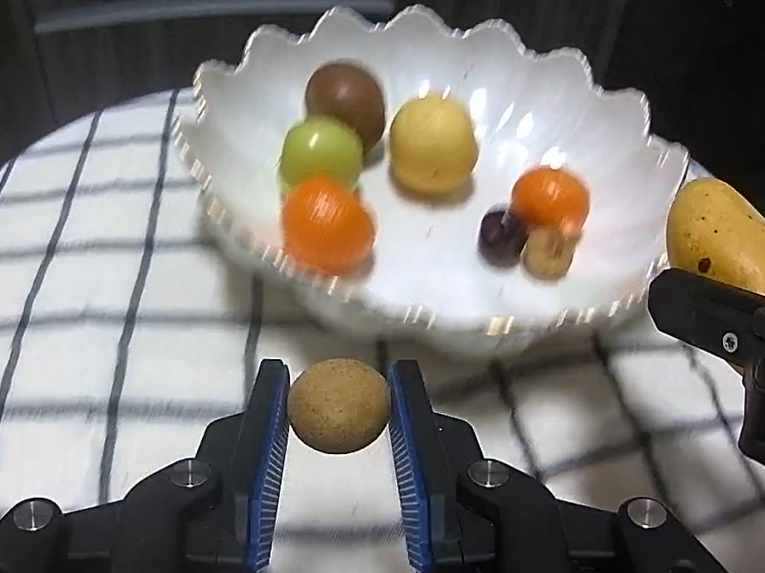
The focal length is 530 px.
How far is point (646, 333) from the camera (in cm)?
25.4
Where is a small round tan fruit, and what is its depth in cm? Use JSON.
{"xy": [336, 399], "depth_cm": 10.6}
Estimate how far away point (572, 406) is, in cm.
22.4
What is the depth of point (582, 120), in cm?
32.7
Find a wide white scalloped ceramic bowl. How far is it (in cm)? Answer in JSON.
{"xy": [536, 109], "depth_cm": 35.2}
